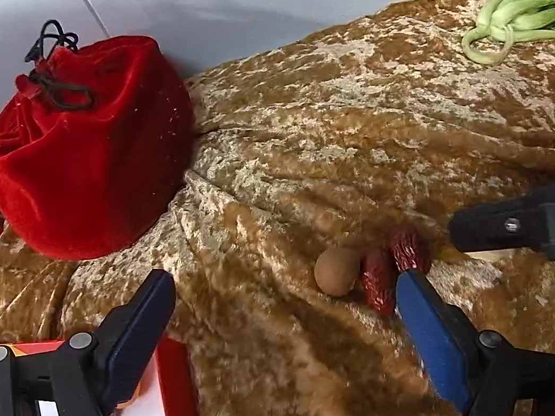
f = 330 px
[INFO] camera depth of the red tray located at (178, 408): 114 millimetres
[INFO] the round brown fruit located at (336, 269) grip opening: 22 millimetres
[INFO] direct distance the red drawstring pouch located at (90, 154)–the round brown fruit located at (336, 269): 137 millimetres
